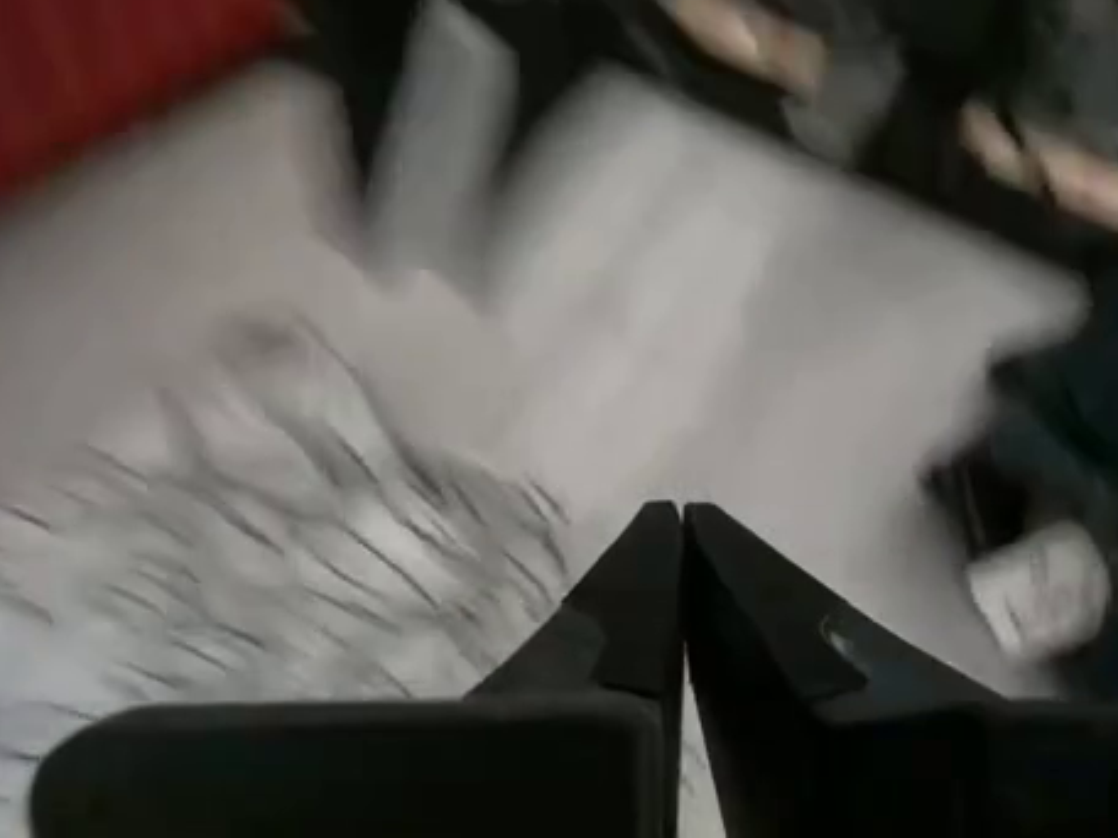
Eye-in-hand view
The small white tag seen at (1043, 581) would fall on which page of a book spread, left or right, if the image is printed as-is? Right
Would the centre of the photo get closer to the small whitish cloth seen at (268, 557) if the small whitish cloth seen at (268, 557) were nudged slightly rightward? Yes
